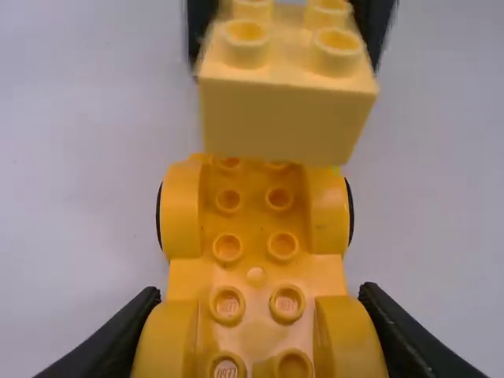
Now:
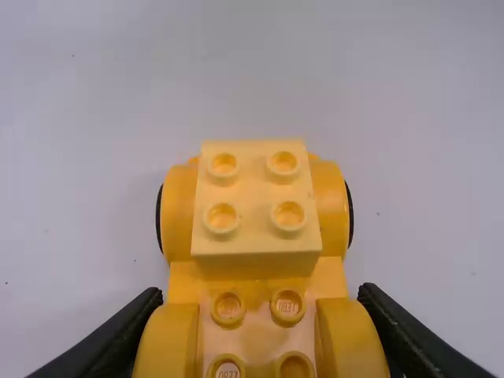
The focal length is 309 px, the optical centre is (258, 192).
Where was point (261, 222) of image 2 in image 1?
moved
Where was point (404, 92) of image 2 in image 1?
[420, 101]
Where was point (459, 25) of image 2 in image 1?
[482, 40]
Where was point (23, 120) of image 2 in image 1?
[49, 103]
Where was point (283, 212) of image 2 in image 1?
moved
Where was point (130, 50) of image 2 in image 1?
[155, 45]
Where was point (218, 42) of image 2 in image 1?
hidden
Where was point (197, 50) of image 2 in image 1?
hidden
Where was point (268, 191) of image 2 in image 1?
moved
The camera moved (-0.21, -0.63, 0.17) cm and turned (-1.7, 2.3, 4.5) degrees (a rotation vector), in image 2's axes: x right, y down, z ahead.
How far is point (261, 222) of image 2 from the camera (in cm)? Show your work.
Same point in image 1: it moved, so can't triangulate
Depth ≈ 7.9 cm
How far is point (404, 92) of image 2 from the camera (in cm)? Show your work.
Same point in image 1: (420, 101)
Lens distortion: small
Without the rotation = (420, 101) rotated by (1.7, -2.3, -4.5) degrees = (398, 81)
Disparity in y = 81 - 92 = -11 px
Pixels from centre = 81 - 192 = -111 px
Depth = (focal length × move down - pixels from centre × move ahead) / disparity = (309 × (-0.63) - (-111) × 0.17) / (-11) = (-194.67 - (-18.87)) / (-11) = -175.8 / (-11) = 16.0 cm
